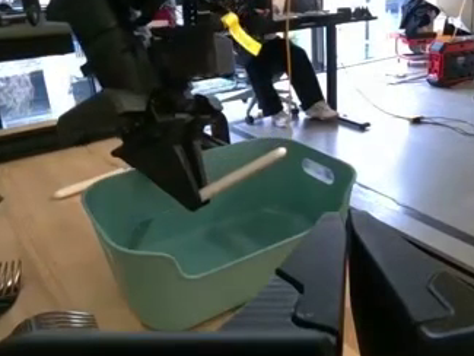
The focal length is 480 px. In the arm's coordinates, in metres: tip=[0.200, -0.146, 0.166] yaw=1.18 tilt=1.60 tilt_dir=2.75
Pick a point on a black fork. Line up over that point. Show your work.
Black fork: at (8, 276)
Going straight down, the gripper lands: below the picture
Offset right in the picture ≈ -0.273 m
Offset up in the picture ≈ 0.255 m
Picture right, in the arm's axes = (cos(yaw), sin(yaw)) = (cos(1.18), sin(1.18)) = (0.381, 0.925)
Picture up, in the arm's axes = (-sin(yaw), cos(yaw)) = (-0.925, 0.381)
Move = offset right * picture right + offset up * picture up = -0.273 * (0.381, 0.925) + 0.255 * (-0.925, 0.381) = (-0.340, -0.155) m
Target = tip + move = (0.200, -0.146) + (-0.340, -0.155) = (-0.140, -0.301) m
Length of the move = sqrt((-0.340)^2 + (-0.155)^2) = 0.374 m
Lined up before the move (within 0.02 m)? 0.374 >= 0.02, so no
